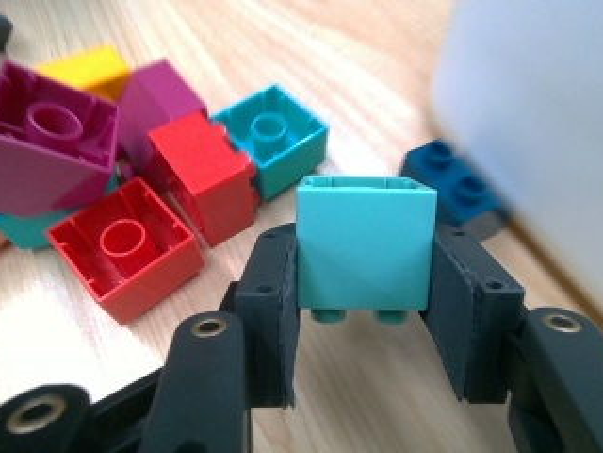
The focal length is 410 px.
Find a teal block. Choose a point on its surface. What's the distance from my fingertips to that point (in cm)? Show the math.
Where the fingertips would meet: pixel (359, 250), depth ≈ 11.2 cm
Teal block: pixel (364, 216), depth ≈ 8.8 cm
Ahead = object depth - fingertip depth = 8.8 - 11.2 = -2.4 cm
Right of the fingertips ≈ -0.1 cm
Down from the fingertips ≈ -0.9 cm
Total distance = sqrt(ahead^2 + right^2 + down^2) = sqrt((-2.4)^2 + (-0.1)^2 + (-0.9)^2) = 2.6 cm
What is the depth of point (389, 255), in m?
0.090
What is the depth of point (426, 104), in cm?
19.6
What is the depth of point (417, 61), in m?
0.214
